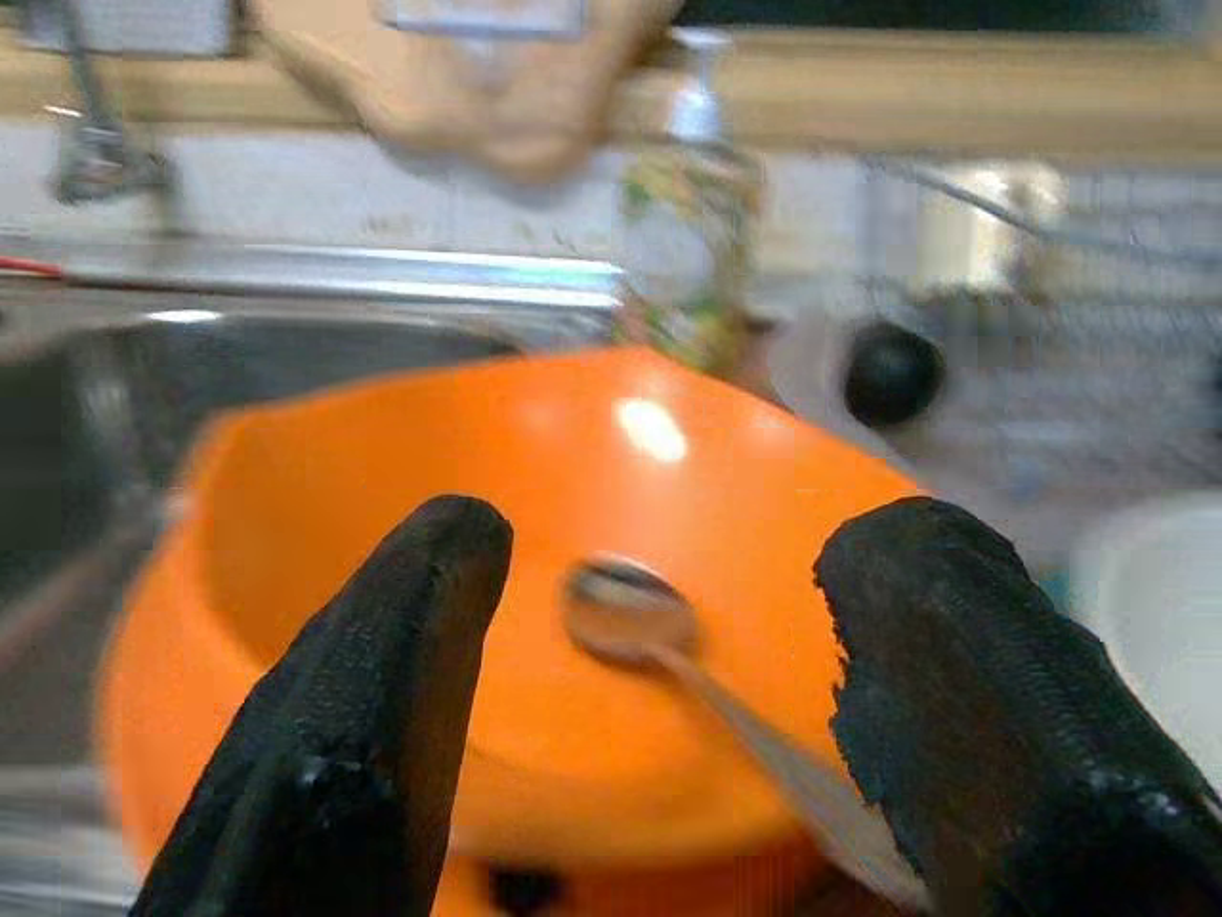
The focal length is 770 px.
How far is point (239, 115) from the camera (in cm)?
58.4
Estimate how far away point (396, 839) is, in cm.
6.3
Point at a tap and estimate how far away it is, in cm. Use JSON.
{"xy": [104, 167], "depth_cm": 54.1}
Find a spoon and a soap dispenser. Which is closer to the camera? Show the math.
Spoon: at (631, 619), depth ≈ 24.3 cm
Soap dispenser: at (690, 201), depth ≈ 43.0 cm
Comparison: 24.3 < 43.0
Closer to the camera: spoon
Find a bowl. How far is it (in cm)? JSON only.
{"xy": [613, 449], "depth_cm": 28.2}
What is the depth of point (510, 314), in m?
0.537
